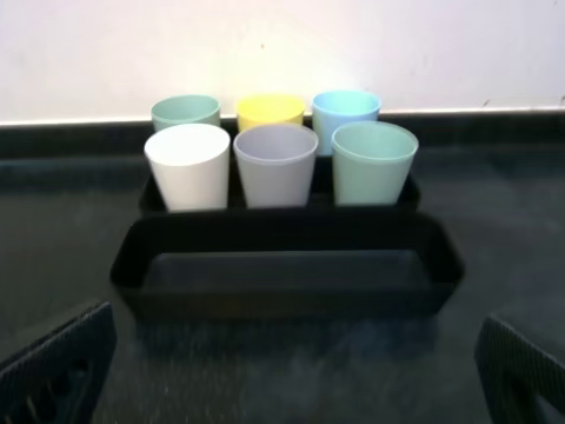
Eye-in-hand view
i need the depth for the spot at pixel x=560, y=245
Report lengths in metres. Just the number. 0.360
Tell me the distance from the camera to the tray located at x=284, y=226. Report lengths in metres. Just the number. 0.339
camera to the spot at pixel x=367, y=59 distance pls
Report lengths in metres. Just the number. 0.437
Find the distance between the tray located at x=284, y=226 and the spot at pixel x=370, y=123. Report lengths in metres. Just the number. 0.130
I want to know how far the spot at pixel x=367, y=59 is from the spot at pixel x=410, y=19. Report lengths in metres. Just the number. 0.058
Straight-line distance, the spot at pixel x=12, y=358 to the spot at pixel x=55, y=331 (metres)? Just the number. 0.012
